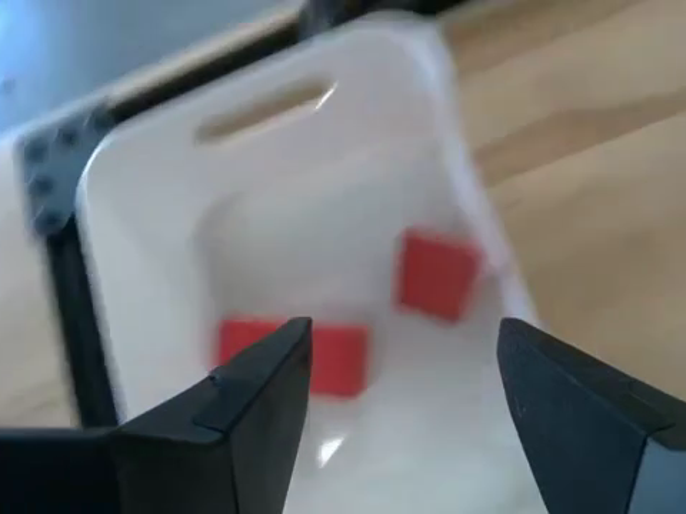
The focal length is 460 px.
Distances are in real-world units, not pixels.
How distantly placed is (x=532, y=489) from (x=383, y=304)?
10.4 centimetres

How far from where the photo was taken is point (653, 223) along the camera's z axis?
19.7 centimetres

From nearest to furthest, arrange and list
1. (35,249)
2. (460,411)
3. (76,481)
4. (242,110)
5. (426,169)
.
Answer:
1. (76,481)
2. (242,110)
3. (460,411)
4. (426,169)
5. (35,249)

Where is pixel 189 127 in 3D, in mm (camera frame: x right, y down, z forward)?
(-59, -50, 184)

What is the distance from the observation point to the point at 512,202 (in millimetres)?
214

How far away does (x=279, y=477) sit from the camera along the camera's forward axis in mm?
80

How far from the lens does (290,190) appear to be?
9.61 inches

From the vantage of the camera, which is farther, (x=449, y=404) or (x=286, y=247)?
(x=286, y=247)

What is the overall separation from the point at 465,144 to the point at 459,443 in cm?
14.1

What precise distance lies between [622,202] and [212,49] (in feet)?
0.742

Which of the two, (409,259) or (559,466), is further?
(409,259)

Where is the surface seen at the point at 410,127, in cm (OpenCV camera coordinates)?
(3.4, -6.5, 23.1)

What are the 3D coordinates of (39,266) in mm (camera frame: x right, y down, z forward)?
(-176, 5, 278)

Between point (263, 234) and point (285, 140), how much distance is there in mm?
55

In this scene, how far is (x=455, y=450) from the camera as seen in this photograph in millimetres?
205

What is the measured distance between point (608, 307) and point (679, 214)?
5.2cm

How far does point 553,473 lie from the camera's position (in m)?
0.080

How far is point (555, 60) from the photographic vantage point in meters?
0.219

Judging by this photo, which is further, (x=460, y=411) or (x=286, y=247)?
(x=286, y=247)

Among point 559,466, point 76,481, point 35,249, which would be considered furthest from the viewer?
point 35,249

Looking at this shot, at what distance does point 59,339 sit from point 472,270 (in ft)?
0.758

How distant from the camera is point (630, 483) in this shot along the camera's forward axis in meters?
0.060

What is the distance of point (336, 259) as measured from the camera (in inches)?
9.16
